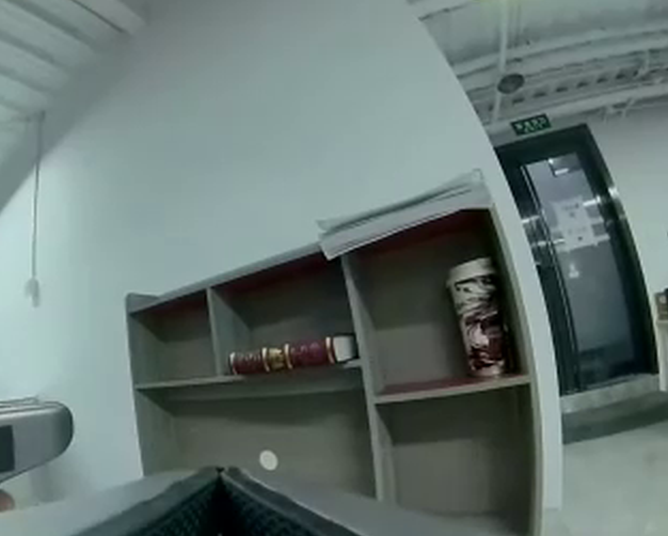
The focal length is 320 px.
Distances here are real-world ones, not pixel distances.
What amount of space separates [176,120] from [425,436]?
1.16 m

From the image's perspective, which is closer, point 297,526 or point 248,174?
point 297,526

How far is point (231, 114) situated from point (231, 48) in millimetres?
285

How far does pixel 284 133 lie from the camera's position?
827 mm

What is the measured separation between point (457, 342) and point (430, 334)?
0.175 feet

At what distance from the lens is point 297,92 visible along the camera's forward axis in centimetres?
83.9

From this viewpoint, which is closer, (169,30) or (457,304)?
(457,304)

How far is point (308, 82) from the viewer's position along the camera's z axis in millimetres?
835

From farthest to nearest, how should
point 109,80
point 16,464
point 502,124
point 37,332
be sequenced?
point 502,124 > point 109,80 > point 37,332 > point 16,464

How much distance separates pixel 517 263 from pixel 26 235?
2152 millimetres

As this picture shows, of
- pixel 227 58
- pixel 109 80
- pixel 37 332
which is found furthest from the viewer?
pixel 109 80

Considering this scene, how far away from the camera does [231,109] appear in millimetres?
905

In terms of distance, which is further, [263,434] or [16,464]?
[263,434]

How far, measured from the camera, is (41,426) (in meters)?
0.07

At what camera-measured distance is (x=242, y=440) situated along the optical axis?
2.295 ft

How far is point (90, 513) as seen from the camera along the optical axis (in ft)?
0.16

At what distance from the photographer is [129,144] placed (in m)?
1.05

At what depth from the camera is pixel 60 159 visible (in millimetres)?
1259

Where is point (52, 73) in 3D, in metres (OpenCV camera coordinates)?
(-1.546, -1.255, 1.307)

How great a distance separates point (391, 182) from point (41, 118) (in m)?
2.27

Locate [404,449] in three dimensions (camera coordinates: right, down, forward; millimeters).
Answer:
(155, 348, 596)

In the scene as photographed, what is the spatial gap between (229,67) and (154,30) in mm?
651

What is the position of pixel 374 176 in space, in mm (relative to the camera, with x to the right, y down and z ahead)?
(93, -202, 735)
